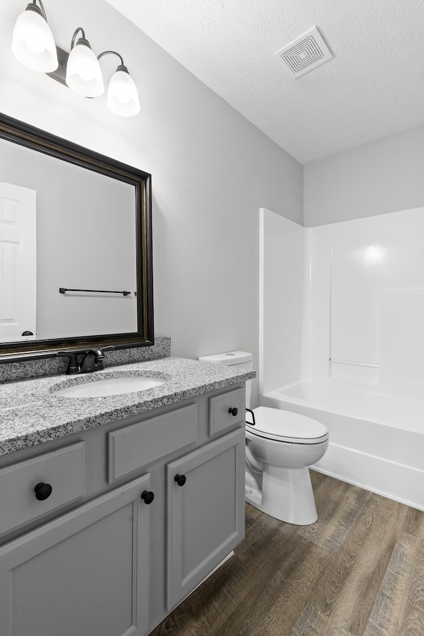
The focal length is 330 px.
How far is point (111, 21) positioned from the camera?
1.50 meters

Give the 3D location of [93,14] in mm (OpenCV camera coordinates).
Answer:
(-514, -1311, 1428)

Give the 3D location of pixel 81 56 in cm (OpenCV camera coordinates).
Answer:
(-49, -98, 124)

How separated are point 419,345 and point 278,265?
121 cm

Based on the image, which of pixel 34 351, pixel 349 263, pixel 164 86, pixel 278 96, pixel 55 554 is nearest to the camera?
pixel 55 554

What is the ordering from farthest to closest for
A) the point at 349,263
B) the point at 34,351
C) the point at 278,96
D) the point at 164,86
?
the point at 349,263, the point at 278,96, the point at 164,86, the point at 34,351

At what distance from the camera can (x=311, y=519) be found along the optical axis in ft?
5.74

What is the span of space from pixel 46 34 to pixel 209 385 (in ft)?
4.38

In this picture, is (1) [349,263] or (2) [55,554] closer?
(2) [55,554]

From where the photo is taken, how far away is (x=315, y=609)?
1.23m

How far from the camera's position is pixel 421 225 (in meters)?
2.48

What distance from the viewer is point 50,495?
29.4 inches

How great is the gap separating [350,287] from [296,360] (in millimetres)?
788

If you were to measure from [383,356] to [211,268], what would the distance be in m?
1.61

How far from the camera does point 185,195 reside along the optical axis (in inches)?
74.5

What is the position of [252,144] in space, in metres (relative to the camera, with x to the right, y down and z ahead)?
(0.30, -1.27, 2.42)

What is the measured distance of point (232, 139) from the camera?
7.32 ft

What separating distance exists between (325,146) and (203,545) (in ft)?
9.55

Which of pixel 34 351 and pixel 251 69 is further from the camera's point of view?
pixel 251 69

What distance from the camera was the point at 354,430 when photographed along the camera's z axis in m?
2.16

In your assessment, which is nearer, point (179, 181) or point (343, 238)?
point (179, 181)

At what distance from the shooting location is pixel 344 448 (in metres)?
2.19

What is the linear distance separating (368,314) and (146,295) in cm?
195
